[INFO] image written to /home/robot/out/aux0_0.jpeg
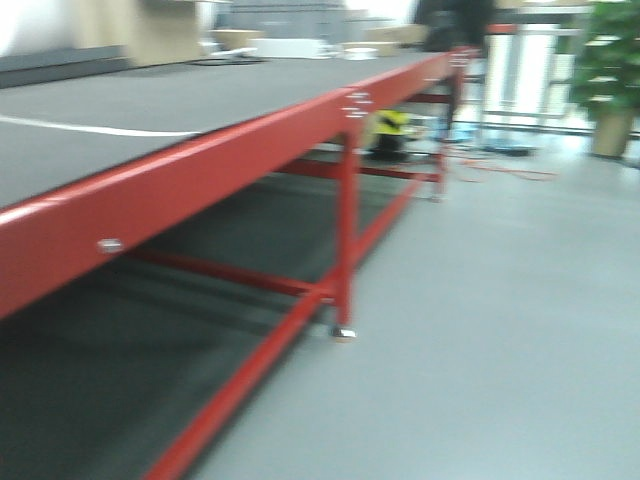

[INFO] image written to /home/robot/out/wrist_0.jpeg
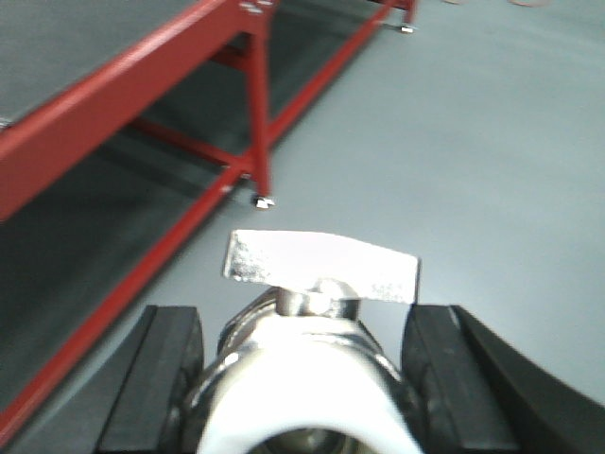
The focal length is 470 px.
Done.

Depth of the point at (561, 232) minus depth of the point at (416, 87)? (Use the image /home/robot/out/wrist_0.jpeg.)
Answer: -1.6 ft
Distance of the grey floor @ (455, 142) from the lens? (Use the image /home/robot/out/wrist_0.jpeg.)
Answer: 5.9 ft
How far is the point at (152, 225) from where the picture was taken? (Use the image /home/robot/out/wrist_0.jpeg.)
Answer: 4.9 ft
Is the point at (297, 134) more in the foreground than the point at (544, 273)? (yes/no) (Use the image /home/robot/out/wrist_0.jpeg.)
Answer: No
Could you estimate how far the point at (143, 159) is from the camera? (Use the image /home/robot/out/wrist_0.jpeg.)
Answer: 5.5 ft
